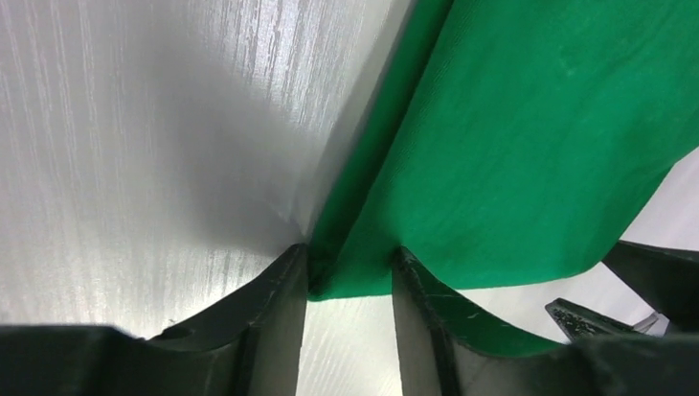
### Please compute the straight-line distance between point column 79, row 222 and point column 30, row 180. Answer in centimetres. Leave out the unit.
1.5

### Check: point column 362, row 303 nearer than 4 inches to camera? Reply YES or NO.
NO

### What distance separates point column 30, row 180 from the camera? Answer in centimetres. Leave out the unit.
8.9

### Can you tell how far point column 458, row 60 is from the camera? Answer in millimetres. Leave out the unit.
119

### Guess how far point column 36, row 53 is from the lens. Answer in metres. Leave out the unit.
0.077

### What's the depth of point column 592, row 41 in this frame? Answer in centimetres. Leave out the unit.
14.7

